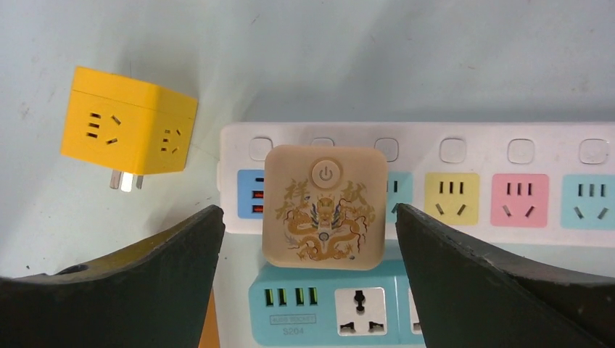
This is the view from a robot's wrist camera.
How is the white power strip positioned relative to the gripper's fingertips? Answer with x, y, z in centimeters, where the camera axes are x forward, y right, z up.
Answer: (4.6, 12.6, 3.6)
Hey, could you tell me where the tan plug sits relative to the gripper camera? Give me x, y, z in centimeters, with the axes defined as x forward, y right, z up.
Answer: (14.1, 0.7, -1.4)
